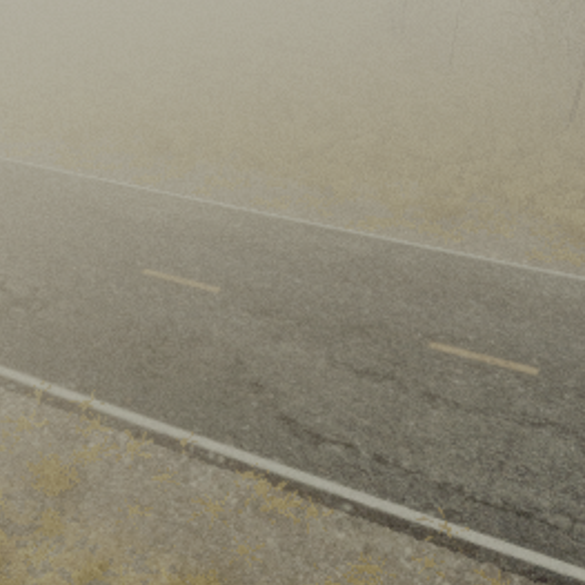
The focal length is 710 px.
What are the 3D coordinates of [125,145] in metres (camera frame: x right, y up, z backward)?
(-4.81, 4.15, -20.19)

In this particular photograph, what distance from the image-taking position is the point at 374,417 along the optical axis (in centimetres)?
1090

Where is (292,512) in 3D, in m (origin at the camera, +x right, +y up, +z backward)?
(-0.03, -3.00, -9.55)

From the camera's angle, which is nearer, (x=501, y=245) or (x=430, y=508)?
(x=430, y=508)

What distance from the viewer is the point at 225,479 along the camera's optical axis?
32.8 ft

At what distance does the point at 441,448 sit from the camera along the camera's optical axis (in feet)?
34.1

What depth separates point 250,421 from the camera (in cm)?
1078

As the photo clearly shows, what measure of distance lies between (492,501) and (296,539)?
8.79 feet

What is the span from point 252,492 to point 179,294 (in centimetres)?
494

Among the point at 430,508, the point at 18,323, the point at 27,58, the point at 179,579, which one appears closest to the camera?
the point at 179,579

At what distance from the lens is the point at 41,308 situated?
13144mm

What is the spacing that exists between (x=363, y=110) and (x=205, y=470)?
1568 centimetres

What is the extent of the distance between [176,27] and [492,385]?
85.4ft

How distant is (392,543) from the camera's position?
918 centimetres

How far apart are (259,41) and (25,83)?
10377mm

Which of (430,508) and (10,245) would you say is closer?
(430,508)

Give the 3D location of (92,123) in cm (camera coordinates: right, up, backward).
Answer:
(-608, 505, -2126)

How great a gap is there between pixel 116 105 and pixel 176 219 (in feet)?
28.1

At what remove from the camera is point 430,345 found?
40.7 ft

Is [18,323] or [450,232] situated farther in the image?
[450,232]

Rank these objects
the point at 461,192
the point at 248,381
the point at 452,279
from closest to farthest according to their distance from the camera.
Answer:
the point at 248,381, the point at 452,279, the point at 461,192

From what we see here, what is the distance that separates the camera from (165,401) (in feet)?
36.5

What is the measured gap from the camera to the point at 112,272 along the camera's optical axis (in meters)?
14.2
